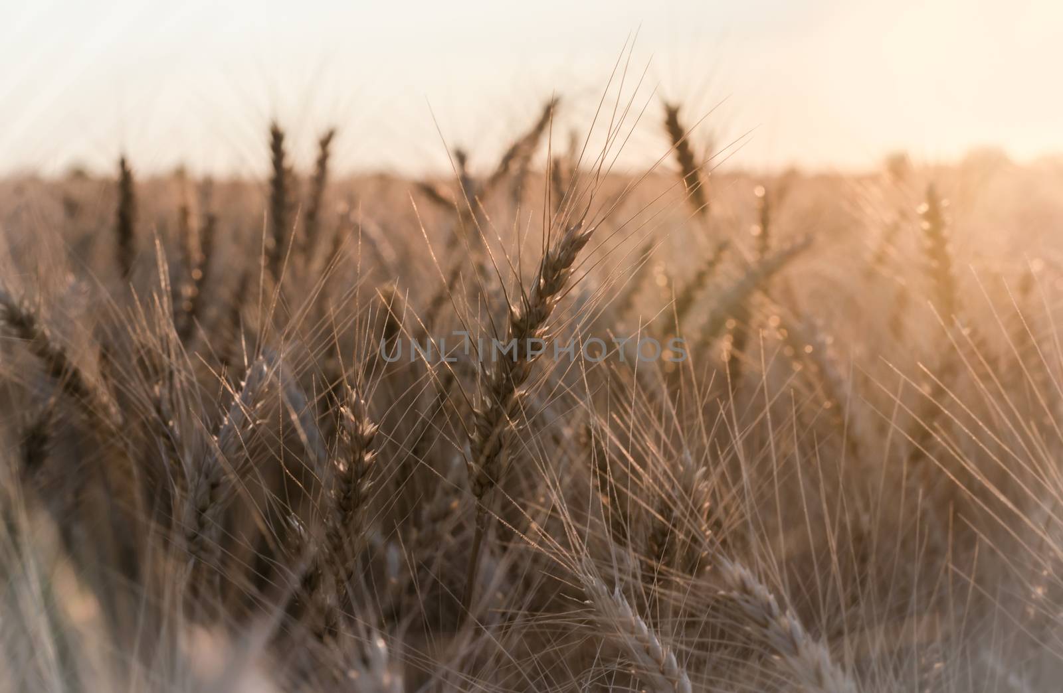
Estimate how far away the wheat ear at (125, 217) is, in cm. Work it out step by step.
Edge pixels: (125, 157), (122, 278)
Actual size ~ 7.2 cm
Size in the image = sqrt((125 - 122)**2 + (278 - 157)**2) = 121 px
Focal length ~ 1520 px
Depth = focal length * actual size / size in the image = 1520 * 7.2 / 121 = 90.4 cm
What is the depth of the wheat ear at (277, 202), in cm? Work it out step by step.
Edge pixels: (279, 125), (275, 282)
Actual size ~ 9.1 cm
Size in the image = sqrt((279 - 275)**2 + (282 - 125)**2) = 157 px
Depth = focal length * actual size / size in the image = 1520 * 9.1 / 157 = 88.1 cm
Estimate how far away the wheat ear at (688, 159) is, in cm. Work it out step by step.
Edge pixels: (666, 101), (704, 216)
Actual size ~ 7.0 cm
Size in the image = sqrt((704 - 666)**2 + (216 - 101)**2) = 121 px
Depth = focal length * actual size / size in the image = 1520 * 7.0 / 121 = 87.9 cm
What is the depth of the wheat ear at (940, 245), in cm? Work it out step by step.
Edge pixels: (927, 184), (951, 325)
Actual size ~ 7.9 cm
Size in the image = sqrt((951 - 927)**2 + (325 - 184)**2) = 143 px
Depth = focal length * actual size / size in the image = 1520 * 7.9 / 143 = 84.0 cm
